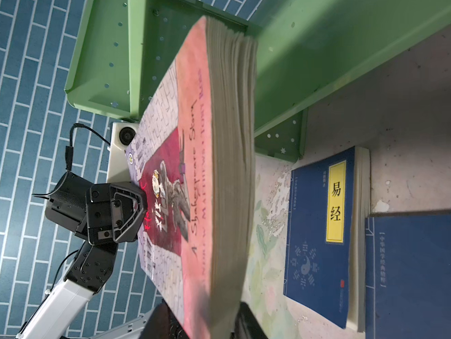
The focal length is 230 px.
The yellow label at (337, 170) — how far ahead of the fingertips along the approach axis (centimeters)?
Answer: Around 19.9 centimeters forward.
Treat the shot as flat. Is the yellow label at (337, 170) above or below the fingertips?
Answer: The yellow label at (337, 170) appears above the fingertips in the shot.
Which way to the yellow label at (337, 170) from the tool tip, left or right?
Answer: Right for the yellow label at (337, 170).
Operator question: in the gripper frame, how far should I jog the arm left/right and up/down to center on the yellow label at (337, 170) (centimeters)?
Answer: Move the gripper 17.8 centimeters right and 2.8 centimeters down.
